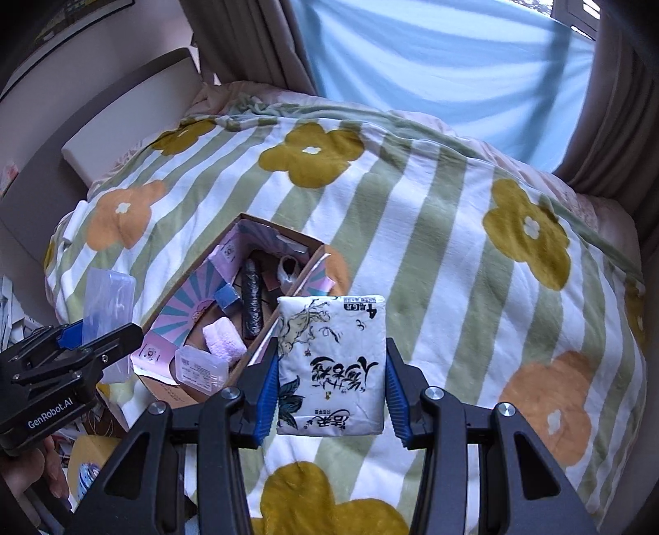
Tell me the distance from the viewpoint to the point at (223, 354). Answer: 34.9cm
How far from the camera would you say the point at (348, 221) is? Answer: 48.8cm
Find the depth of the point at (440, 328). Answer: 38.7cm
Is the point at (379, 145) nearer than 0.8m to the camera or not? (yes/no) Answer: yes
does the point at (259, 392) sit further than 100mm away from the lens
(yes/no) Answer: no
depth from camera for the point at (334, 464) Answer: 28.6cm
